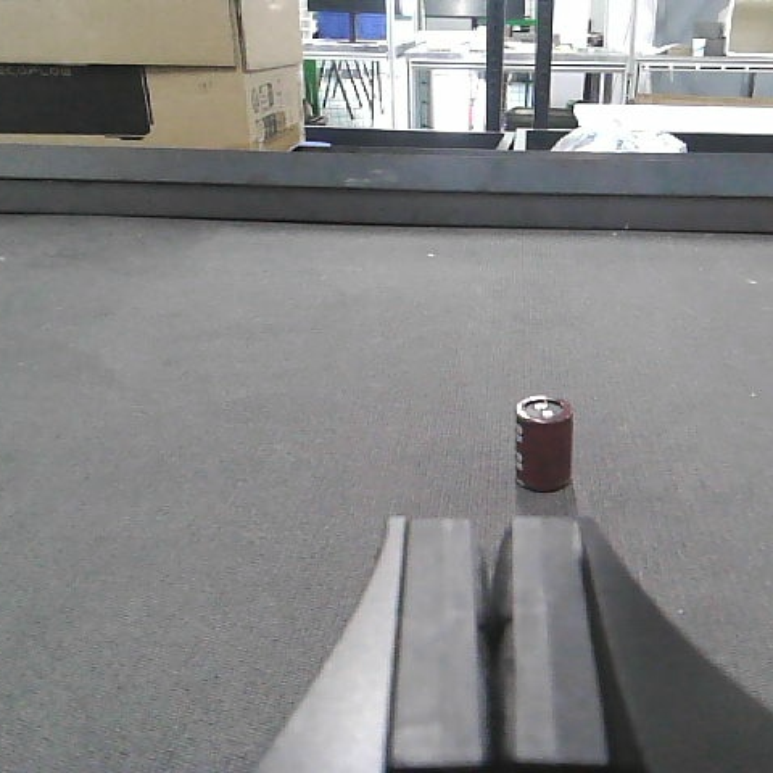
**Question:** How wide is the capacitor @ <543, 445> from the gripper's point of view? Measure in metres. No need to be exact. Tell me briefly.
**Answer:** Roughly 0.03 m.

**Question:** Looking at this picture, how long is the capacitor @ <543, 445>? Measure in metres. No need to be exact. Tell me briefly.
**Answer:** Around 0.05 m, longest side.

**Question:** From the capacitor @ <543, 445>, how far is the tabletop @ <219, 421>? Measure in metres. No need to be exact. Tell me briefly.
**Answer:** The distance is about 0.21 m.

